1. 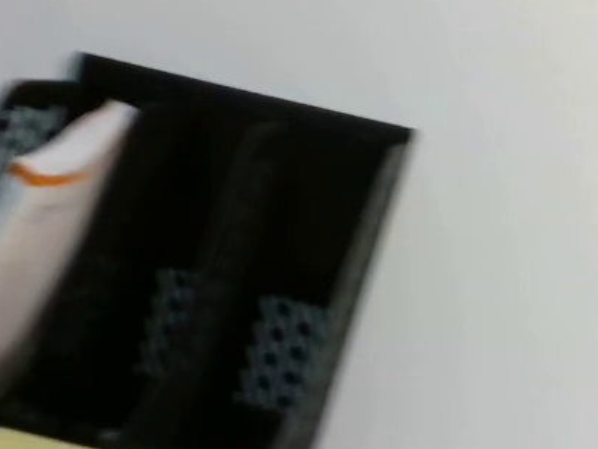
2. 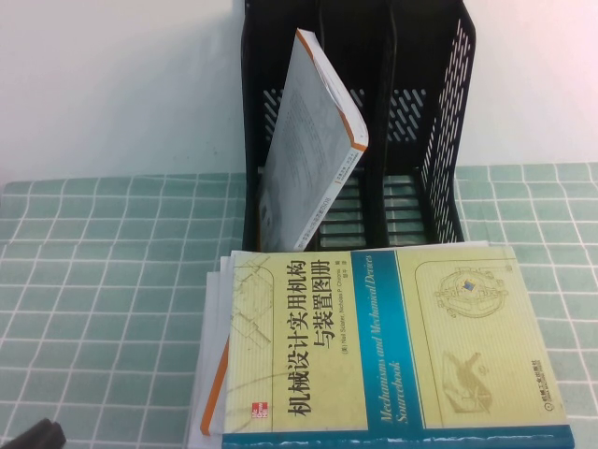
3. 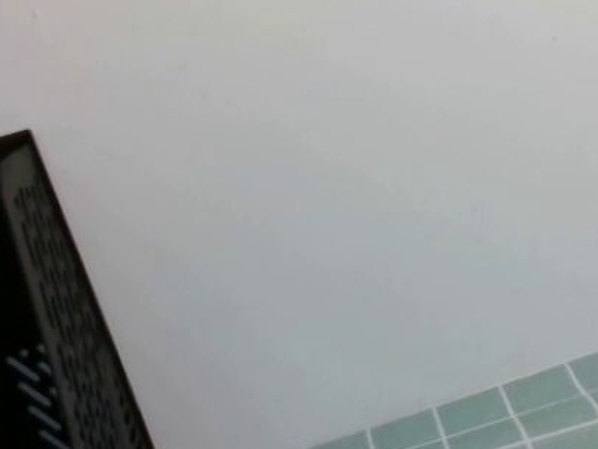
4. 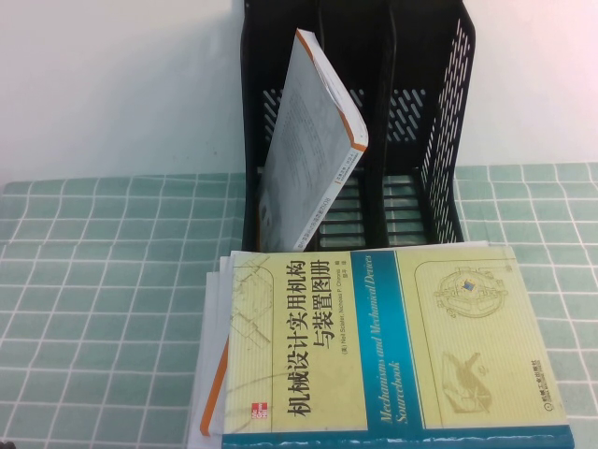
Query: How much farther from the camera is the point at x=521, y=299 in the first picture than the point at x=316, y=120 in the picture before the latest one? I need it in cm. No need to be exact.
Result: 11cm.
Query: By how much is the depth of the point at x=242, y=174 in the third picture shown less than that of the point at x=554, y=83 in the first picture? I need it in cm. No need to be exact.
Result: 9cm.
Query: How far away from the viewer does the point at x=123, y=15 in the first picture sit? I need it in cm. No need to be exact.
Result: ~60cm.
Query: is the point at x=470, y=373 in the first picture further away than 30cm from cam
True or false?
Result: True.
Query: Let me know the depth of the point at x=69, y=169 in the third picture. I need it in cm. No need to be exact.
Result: ~45cm.
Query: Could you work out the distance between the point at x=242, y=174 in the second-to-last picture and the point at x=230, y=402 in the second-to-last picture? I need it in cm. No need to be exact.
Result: ~14cm.
